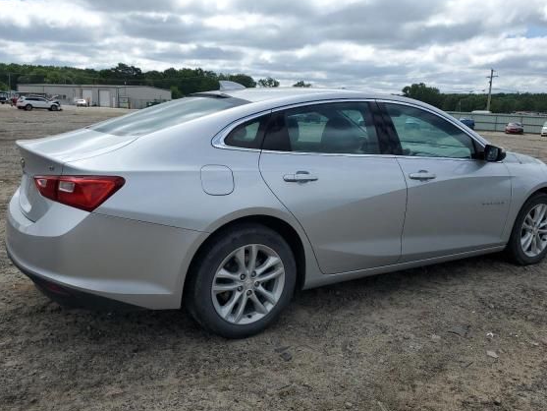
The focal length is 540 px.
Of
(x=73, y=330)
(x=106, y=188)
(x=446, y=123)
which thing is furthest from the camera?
(x=446, y=123)

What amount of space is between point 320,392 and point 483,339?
1.34 meters

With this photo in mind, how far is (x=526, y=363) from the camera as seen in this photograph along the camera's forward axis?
3.28m

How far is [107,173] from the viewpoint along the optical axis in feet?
9.83

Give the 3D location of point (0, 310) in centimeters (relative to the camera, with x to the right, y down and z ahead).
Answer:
(-191, 73, 382)

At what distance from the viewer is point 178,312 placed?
3895 mm

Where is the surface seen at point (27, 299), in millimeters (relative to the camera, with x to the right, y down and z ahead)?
(-1813, 690, 4018)

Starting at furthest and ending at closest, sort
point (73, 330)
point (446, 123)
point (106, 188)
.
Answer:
point (446, 123) → point (73, 330) → point (106, 188)

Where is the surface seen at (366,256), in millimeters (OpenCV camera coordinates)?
(680, 368, 3951)

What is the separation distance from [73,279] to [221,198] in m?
0.94

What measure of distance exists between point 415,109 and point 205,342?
2466mm

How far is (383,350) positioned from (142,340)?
1.52m

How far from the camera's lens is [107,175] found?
9.81 feet

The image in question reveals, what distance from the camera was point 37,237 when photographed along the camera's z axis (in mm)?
3083

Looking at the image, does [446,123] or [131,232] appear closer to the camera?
[131,232]

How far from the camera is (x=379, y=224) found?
394cm

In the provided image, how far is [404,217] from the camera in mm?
4066

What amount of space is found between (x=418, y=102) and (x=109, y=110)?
73.7 metres

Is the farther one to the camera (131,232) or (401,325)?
(401,325)

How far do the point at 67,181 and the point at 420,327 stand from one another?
2.48 metres

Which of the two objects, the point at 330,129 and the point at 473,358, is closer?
the point at 473,358

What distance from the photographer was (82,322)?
3.67m

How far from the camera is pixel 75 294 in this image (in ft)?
9.87
